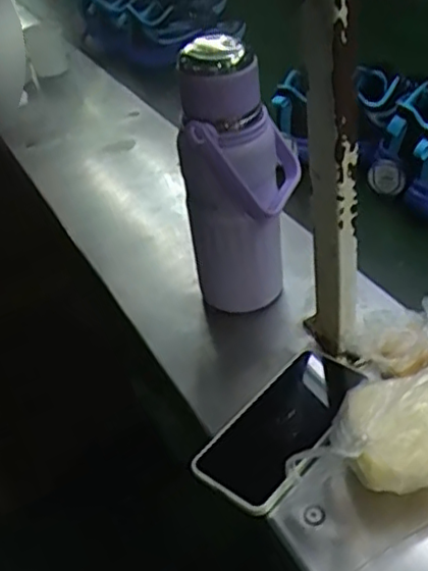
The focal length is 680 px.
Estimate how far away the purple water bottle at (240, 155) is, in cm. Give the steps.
Edge pixels: (217, 33), (261, 309)
Real size ≈ 26.5 cm
Size in pixels = √((261 - 217)² + (309 - 33)²) = 279 px
Depth = focal length · real size / size in pixels = 680 · 26.5 / 279 = 64.6 cm
